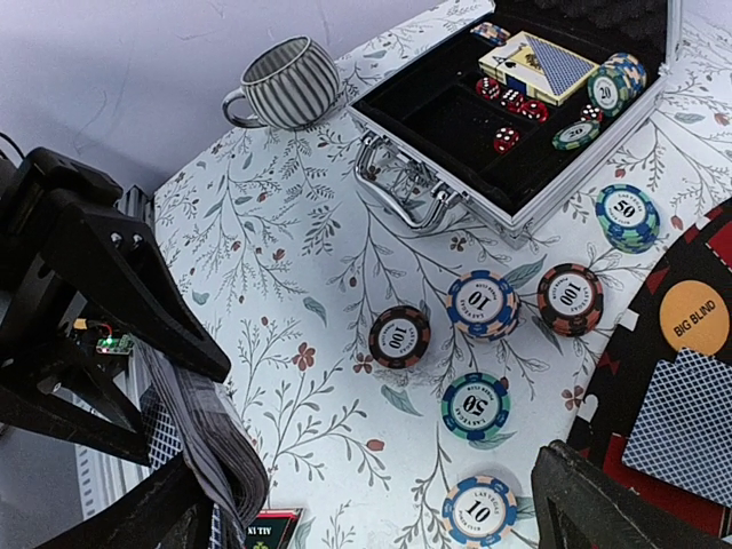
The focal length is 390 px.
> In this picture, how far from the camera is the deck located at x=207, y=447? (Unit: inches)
3.7 inches
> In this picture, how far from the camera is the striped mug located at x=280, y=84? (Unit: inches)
13.5 inches
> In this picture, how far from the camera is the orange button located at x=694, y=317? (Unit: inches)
6.7 inches
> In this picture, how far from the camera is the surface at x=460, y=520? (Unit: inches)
6.8 inches
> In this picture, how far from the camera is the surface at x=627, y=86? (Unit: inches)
8.9 inches
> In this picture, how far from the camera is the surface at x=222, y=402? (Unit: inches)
4.7 inches
